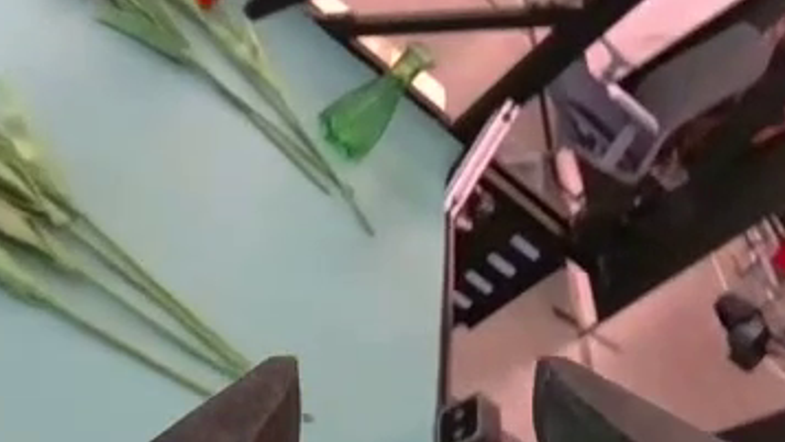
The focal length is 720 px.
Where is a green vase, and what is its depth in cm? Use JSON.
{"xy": [368, 111], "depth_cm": 71.3}
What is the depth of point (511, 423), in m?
2.212
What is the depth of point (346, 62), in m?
0.824
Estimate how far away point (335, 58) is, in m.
0.818
